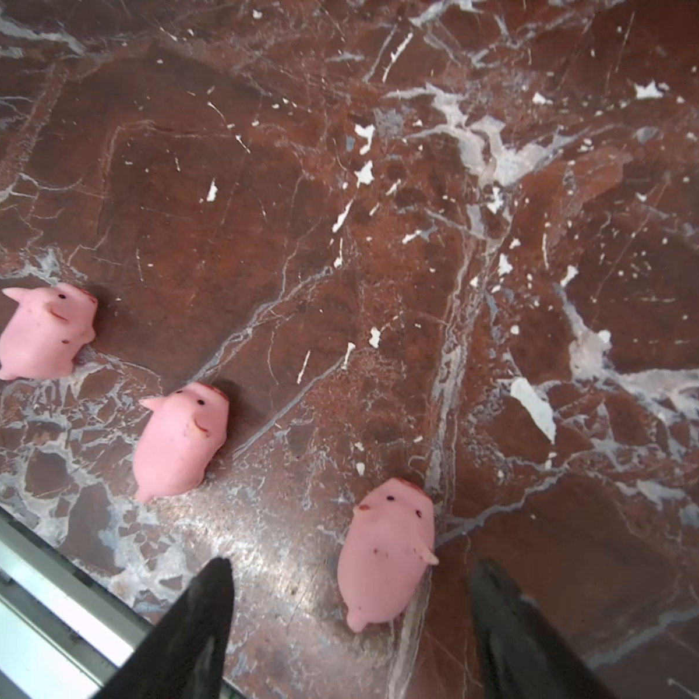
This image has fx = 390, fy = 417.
Which direction, as seen by the camera, would carry the pink pig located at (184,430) toward the pale-pink plastic pig figurine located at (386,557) rather than away from it: left or right?
=> right
With zero at the image's left edge, would a horizontal ruler reading at the pale-pink plastic pig figurine exceed one at the pink pig?
=> yes
